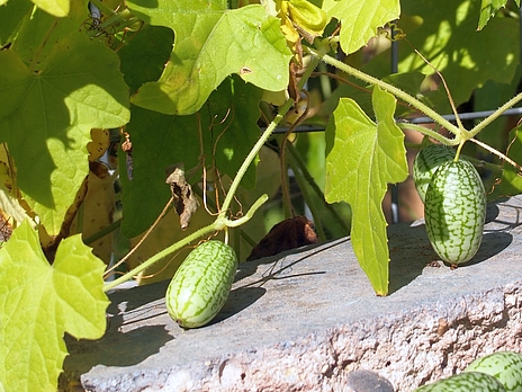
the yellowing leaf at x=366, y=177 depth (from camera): 14 inches
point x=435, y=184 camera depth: 15 inches
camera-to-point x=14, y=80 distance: 14 inches
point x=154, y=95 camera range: 14 inches
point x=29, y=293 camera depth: 13 inches
